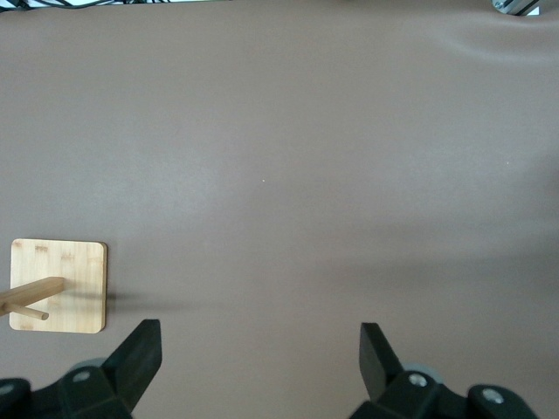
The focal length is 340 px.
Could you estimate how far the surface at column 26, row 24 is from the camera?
0.591 m or so.
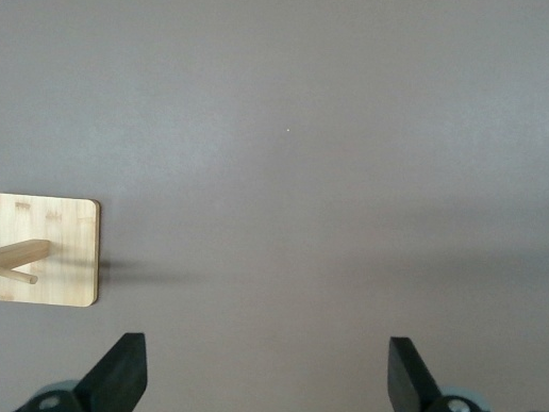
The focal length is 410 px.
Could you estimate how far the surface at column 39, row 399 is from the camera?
0.123 m or so.
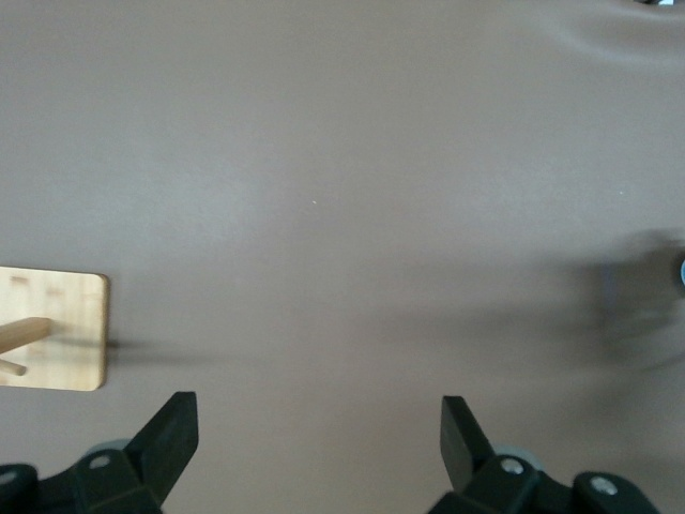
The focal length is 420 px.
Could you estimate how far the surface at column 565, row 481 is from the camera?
0.612 m or so.
